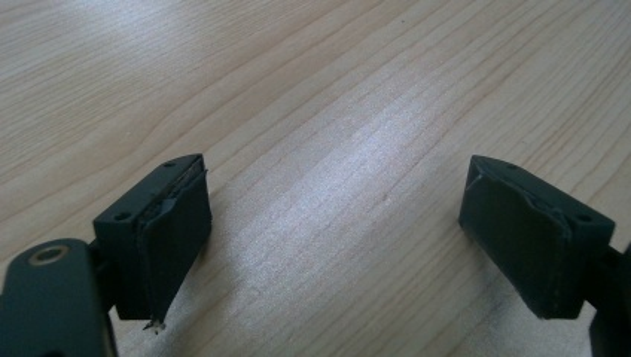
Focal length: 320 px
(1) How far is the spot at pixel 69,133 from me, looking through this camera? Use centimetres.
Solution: 11.6 centimetres.
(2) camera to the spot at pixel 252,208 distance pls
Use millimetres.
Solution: 106 millimetres.
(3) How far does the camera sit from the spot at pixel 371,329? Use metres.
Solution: 0.092 metres.
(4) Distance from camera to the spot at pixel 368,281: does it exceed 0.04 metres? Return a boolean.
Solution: True
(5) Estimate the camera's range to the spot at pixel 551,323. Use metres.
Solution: 0.093 metres.
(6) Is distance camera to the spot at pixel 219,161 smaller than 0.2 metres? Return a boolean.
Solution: True
